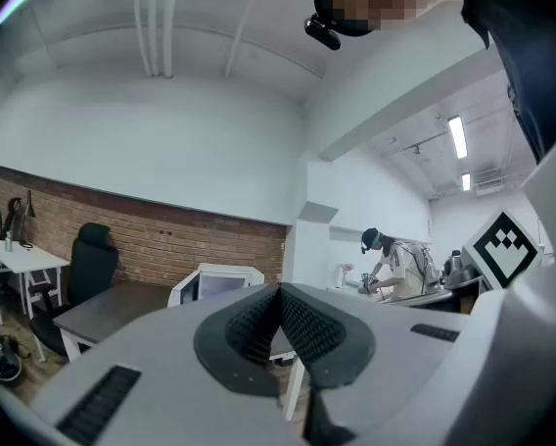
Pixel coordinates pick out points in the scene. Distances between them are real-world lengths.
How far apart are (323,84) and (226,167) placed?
1.576 m

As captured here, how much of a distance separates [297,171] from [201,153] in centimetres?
91.8

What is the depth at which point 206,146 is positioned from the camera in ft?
3.630

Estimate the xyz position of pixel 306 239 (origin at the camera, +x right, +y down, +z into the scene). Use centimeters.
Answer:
(27.0, 15.8, 136.6)

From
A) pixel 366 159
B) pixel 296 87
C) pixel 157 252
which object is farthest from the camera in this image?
pixel 366 159

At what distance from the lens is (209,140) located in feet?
3.686

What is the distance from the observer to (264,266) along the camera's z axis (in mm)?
1376

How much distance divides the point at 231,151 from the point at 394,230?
9.251 feet

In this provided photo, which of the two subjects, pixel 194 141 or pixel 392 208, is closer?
pixel 194 141

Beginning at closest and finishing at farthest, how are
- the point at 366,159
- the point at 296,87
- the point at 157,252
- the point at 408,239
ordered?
the point at 157,252 → the point at 296,87 → the point at 366,159 → the point at 408,239

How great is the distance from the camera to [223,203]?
114.3 centimetres

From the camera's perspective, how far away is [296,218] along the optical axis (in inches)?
53.20

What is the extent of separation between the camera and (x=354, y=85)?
923 mm

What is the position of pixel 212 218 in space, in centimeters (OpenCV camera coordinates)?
(-56.4, -3.8, 121.8)

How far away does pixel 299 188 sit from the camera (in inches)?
53.42

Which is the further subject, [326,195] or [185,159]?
[326,195]

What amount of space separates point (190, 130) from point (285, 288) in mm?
1497

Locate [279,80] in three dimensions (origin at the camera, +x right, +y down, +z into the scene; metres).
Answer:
(0.015, -1.766, 1.380)

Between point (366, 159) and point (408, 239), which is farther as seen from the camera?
point (408, 239)

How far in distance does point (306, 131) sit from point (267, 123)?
19.39 inches

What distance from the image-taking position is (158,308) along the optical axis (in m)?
0.674

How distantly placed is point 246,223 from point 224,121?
1011mm

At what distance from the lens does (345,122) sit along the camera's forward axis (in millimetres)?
1056
